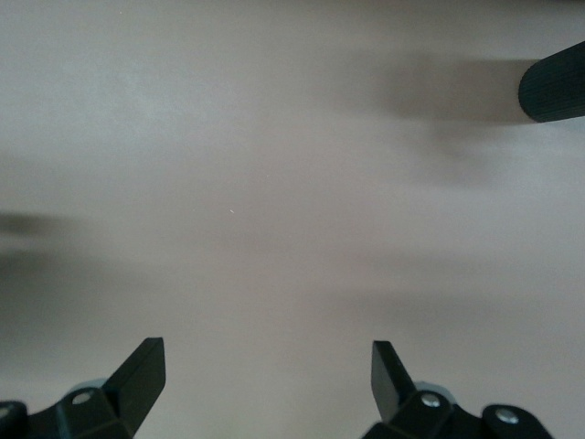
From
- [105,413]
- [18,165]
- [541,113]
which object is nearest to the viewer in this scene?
[105,413]

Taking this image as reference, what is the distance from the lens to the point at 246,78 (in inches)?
20.82

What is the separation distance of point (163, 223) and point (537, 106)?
0.59 m

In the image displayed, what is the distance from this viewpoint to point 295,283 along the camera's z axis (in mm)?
583

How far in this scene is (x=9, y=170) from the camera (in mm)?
546

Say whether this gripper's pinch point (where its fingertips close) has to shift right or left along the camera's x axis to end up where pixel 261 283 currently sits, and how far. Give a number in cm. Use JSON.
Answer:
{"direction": "left", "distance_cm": 4.3}

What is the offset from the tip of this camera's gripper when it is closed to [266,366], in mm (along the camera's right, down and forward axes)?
(-38, 190, 443)

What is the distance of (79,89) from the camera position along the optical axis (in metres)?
0.53

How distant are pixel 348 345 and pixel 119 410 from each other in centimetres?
53.2

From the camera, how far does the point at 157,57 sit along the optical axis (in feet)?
1.71

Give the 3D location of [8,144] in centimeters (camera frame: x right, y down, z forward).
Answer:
(-44.0, -11.8, 53.9)

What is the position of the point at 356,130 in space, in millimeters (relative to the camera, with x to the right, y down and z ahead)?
(95, -139, 544)

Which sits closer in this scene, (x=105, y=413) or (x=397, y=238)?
(x=105, y=413)

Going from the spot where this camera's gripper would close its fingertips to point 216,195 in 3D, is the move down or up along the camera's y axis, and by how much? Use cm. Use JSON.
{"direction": "up", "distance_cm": 10.0}

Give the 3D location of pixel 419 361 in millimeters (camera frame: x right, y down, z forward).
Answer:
(215, 244, 610)

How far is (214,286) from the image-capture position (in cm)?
58.1

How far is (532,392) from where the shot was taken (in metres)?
0.62

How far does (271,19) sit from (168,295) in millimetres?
459

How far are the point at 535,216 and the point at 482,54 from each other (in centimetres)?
27.0

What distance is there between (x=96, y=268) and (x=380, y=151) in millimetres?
494

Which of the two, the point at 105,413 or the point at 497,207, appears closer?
the point at 105,413

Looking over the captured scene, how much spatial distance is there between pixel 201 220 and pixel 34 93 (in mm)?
312

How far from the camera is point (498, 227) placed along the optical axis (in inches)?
22.53

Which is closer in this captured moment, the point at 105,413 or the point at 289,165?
the point at 105,413

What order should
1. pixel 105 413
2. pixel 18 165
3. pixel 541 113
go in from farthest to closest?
pixel 18 165, pixel 541 113, pixel 105 413

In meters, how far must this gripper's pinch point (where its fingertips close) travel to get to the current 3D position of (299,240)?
0.41

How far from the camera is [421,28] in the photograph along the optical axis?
52.1cm
